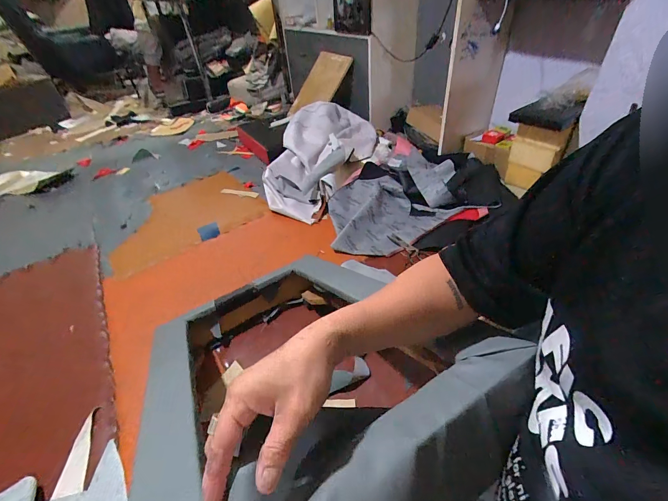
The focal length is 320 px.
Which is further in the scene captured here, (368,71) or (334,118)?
(368,71)

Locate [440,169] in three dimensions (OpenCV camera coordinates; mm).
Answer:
(417, -319, 1264)

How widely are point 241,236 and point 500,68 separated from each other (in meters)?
1.245

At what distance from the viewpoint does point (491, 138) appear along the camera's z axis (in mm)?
1275

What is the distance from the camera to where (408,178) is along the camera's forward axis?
1.264 m

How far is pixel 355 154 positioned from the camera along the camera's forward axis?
4.379 ft

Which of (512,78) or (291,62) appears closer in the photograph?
(512,78)

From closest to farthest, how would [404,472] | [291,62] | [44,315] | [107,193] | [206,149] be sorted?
[404,472], [44,315], [107,193], [206,149], [291,62]

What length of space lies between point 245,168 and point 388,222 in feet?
2.489

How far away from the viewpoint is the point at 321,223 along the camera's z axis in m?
1.193

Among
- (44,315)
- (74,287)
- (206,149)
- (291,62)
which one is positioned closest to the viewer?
(44,315)

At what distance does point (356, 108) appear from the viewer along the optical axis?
2003mm

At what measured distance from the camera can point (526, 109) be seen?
103.4 centimetres

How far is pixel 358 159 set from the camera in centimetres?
134.4

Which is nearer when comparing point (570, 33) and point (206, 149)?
point (570, 33)

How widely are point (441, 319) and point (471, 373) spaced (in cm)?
6.3

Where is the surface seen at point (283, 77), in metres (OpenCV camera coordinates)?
(-0.319, -1.085, 2.024)

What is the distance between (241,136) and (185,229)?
2.388 feet

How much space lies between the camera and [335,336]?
0.305 meters

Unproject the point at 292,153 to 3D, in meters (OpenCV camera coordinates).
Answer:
(-0.182, -0.420, 1.399)

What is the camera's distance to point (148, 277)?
1047mm

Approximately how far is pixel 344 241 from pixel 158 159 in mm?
1254

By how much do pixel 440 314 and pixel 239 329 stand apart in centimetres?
62.7
